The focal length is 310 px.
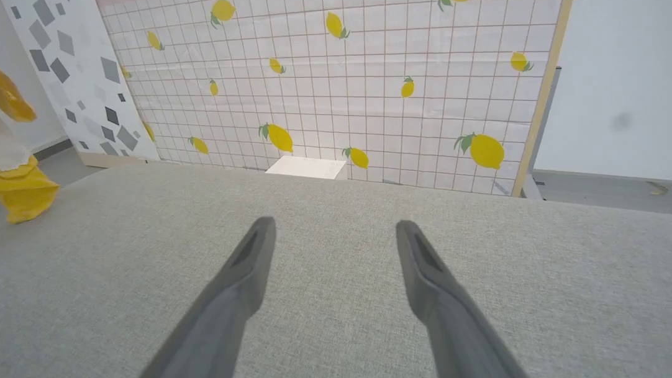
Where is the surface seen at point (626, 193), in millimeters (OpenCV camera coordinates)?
(853, 15, 897)

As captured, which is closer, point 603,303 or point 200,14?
point 603,303

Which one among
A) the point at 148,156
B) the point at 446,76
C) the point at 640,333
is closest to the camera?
the point at 640,333

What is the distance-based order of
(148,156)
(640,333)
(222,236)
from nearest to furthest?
(640,333) < (222,236) < (148,156)

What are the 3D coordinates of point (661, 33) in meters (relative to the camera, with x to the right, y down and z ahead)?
(0.754, -0.362, 0.698)

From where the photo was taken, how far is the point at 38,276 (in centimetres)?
25.6

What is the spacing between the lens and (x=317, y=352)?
0.591 feet

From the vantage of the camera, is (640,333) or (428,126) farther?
(428,126)

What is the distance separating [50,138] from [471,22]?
2072mm

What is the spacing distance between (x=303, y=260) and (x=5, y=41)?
2.042m

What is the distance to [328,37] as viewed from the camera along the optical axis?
0.766 meters

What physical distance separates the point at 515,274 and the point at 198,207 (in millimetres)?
316

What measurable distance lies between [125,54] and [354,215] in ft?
3.606

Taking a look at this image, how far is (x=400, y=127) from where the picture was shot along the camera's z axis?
82.3 centimetres

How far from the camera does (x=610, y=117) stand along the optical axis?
2.684 ft

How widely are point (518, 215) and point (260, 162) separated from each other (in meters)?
0.865

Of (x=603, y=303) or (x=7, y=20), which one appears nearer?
(x=603, y=303)

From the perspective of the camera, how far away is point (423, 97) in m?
0.767

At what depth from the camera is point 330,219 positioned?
0.999ft

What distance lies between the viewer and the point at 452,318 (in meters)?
0.070

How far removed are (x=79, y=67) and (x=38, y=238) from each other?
111.0 centimetres

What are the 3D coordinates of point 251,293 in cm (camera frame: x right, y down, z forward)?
(-2.3, 2.9, 8.4)

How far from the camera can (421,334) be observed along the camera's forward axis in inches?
7.38
